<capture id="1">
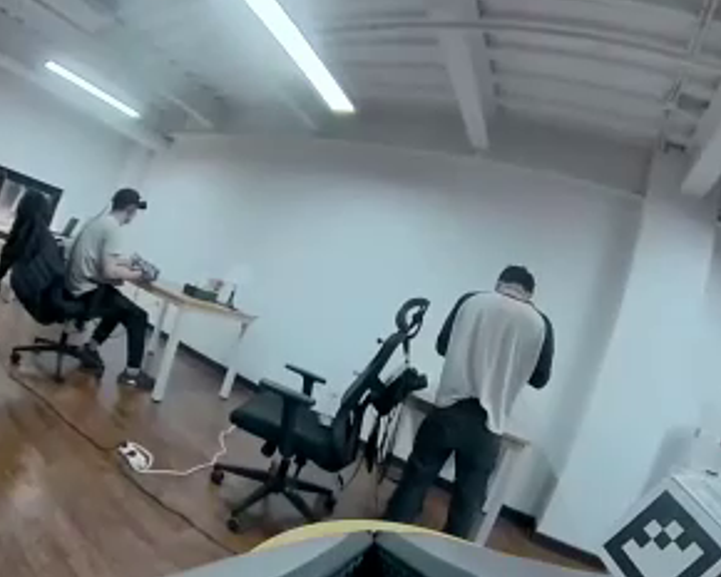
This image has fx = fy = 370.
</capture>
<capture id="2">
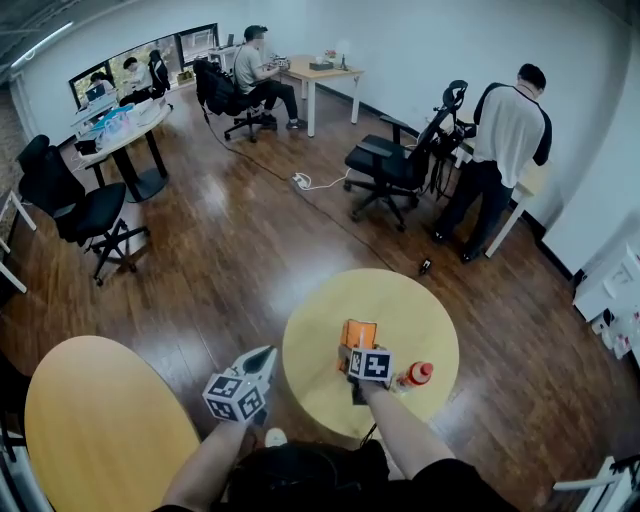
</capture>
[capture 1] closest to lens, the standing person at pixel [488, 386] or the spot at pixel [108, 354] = standing person at pixel [488, 386]
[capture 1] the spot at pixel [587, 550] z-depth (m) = 2.02
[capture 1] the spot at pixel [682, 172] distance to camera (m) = 2.19
